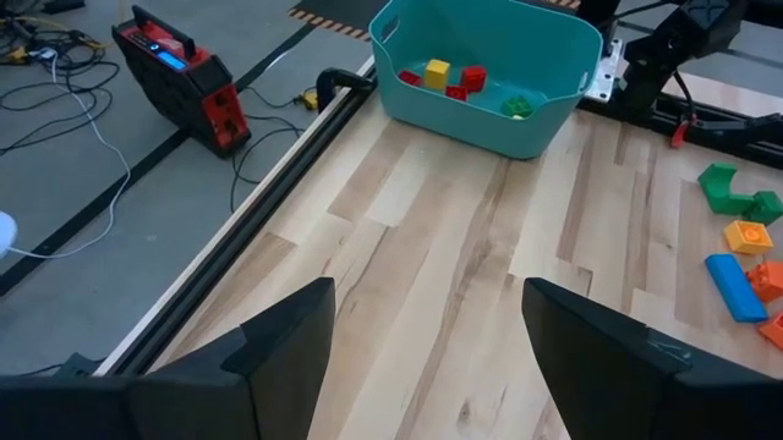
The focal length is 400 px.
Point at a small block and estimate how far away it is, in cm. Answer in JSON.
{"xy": [746, 307], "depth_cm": 40.6}
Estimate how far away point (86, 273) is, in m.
1.331
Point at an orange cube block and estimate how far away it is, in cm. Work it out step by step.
Pixel: (749, 238)
Edges: (748, 221), (748, 253)
Size in the image = 253 - 221 = 32 px
Actual size ≈ 3.8 cm
Distance from the camera = focal length * actual size / size in the image = 400 * 3.8 / 32 = 47.5 cm
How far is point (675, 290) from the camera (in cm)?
43.1
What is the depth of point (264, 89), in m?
1.916
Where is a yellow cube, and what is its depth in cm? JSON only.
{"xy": [436, 73], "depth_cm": 59.0}
